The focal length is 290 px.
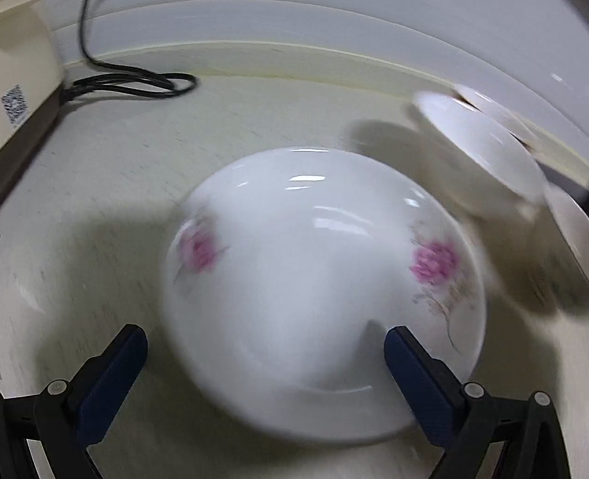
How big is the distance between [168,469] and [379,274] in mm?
119

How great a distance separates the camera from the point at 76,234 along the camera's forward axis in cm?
11.4

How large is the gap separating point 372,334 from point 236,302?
5.8 cm

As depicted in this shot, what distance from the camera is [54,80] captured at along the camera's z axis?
16.9 centimetres

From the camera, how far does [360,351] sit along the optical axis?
0.353ft

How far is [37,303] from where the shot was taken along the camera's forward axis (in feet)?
0.289

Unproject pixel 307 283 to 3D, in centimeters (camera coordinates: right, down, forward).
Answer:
(0.6, 1.9, 12.4)

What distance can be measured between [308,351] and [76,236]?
124 mm

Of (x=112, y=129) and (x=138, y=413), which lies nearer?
(x=138, y=413)

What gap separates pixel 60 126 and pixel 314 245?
241 millimetres

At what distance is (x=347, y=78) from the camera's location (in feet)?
0.959

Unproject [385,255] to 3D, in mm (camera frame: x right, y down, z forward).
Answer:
(45, 8, 136)

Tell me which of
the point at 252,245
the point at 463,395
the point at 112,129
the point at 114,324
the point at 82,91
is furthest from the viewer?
the point at 82,91

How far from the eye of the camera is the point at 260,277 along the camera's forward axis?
12.2 centimetres

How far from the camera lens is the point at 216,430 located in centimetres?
7.8

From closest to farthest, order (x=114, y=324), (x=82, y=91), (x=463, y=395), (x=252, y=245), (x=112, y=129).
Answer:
(x=463, y=395) → (x=114, y=324) → (x=252, y=245) → (x=112, y=129) → (x=82, y=91)

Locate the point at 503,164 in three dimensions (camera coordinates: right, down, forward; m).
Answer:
(0.175, -0.061, 0.184)

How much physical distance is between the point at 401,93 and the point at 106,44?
1.201ft

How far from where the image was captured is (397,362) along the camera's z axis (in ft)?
0.303

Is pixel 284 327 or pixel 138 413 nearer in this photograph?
pixel 138 413

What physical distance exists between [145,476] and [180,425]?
0.98 inches

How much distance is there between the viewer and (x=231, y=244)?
0.410 feet

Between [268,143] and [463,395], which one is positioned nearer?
[463,395]
